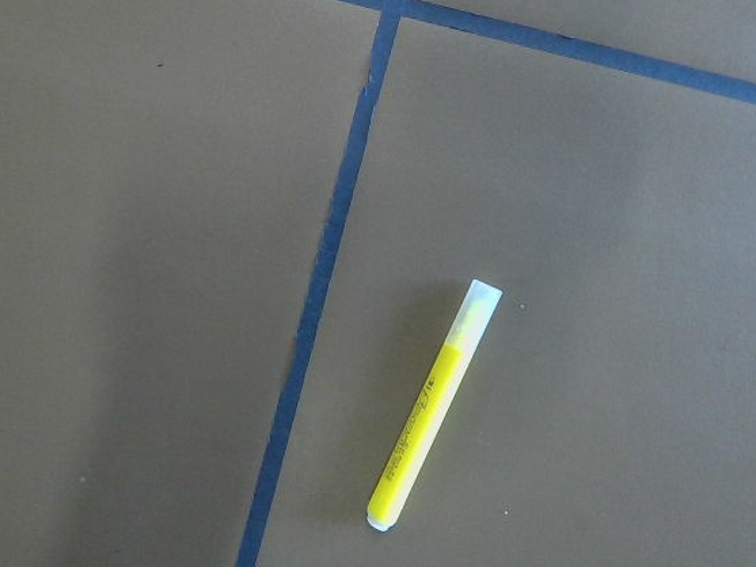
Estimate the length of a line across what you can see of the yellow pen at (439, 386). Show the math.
True span ≈ 13.4 cm
Edges: (374, 528), (487, 285)
Apparent span = √((487 - 374)² + (528 - 285)²) = 268 px
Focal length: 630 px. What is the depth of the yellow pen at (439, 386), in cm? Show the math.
Distance = focal length · true span / apparent span = 630 · 13.4 / 268 = 31.5 cm
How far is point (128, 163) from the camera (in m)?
0.33
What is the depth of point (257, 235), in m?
0.32
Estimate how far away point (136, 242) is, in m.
0.33
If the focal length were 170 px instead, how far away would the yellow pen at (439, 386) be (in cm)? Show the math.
Distance = focal length · true span / apparent span = 170 · 13.4 / 268 = 8.5 cm
